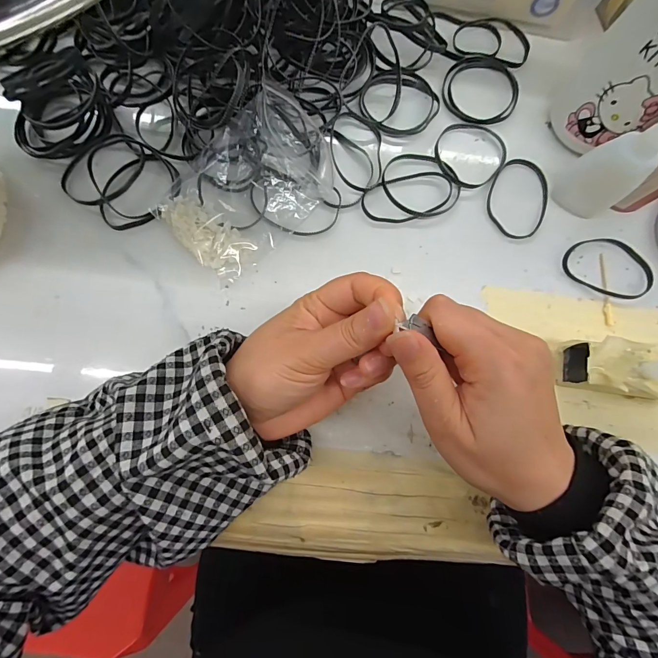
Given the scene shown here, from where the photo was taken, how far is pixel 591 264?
11.54 inches

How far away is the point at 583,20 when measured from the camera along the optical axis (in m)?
0.318

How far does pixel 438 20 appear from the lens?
31.8 centimetres

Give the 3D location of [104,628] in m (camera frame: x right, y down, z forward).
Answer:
(-0.296, 0.395, 0.472)

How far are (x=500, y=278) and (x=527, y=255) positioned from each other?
3.0 cm

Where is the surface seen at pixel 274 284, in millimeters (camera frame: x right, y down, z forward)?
(-42, -34, 280)

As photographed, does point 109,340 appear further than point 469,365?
Yes

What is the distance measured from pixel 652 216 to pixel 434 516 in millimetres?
302

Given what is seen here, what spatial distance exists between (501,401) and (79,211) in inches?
12.64

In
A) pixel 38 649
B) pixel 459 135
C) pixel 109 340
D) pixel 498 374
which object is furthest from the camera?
pixel 38 649

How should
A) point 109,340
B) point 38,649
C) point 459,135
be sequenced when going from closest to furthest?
point 109,340 < point 459,135 < point 38,649

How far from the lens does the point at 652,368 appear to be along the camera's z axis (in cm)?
23.8

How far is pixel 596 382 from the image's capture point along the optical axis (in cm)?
24.5

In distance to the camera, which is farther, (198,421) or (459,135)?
(459,135)

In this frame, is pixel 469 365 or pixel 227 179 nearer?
pixel 469 365

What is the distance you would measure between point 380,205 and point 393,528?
0.239 m

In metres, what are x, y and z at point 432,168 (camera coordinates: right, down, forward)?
(0.084, -0.131, 0.295)

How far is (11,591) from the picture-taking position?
0.197 metres

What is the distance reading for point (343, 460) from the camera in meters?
0.255

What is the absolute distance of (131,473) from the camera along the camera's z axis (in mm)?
178

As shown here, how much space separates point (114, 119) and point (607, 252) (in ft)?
1.365

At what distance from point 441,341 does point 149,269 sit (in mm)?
223

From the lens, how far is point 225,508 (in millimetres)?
218
